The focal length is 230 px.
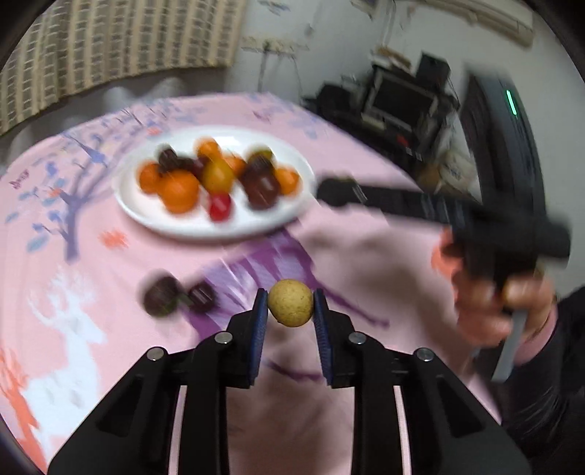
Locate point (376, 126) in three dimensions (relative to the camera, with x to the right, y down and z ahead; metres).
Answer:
(0.449, -0.592, 0.993)

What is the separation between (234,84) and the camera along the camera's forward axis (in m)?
0.922

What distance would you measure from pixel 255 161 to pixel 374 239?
0.168m

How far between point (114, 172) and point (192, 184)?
177 mm

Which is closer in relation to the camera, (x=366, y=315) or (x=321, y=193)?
(x=321, y=193)

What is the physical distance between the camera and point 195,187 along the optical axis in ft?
0.687

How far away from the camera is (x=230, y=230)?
180 millimetres

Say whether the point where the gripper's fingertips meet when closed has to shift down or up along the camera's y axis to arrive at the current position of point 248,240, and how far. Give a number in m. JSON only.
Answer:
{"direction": "up", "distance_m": 0.035}

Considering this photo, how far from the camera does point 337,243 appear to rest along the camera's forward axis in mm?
242

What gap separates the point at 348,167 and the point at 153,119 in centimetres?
43.3

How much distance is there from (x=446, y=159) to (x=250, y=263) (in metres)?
1.358

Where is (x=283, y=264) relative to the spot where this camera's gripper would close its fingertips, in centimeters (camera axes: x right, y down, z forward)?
(-0.5, -1.3, 7.8)

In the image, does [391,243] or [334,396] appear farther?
[391,243]

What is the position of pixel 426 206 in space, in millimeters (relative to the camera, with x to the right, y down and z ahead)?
(58, -14, 82)

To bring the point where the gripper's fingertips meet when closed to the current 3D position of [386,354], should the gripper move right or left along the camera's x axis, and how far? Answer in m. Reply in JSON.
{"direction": "right", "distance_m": 0.033}

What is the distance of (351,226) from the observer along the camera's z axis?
10.49 inches

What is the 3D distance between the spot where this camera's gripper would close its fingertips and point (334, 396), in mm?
85

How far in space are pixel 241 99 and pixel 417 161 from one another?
2.935 ft

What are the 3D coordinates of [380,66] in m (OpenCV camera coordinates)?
(0.607, -1.162, 1.073)

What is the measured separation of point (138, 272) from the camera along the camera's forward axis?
165 mm

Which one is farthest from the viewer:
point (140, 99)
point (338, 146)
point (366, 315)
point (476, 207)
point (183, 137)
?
point (140, 99)

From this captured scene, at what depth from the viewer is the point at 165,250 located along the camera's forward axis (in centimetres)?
18.8

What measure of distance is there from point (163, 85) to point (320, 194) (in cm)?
105.4

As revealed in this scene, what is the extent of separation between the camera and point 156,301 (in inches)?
5.39

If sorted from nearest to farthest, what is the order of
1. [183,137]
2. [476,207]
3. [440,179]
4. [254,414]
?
[476,207] → [254,414] → [183,137] → [440,179]

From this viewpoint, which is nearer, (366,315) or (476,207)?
(476,207)

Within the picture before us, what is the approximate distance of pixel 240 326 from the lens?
0.087 meters
